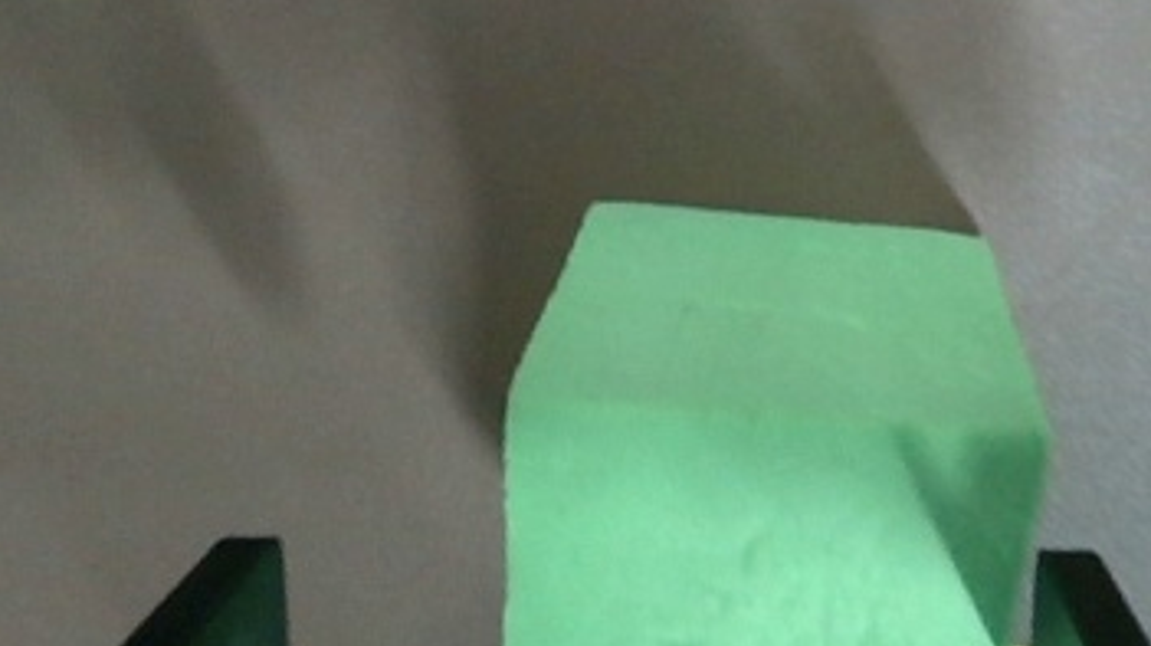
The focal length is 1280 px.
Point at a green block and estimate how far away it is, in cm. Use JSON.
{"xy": [778, 434], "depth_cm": 13.6}
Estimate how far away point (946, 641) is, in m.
0.144
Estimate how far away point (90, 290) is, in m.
0.199
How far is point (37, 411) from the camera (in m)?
0.206
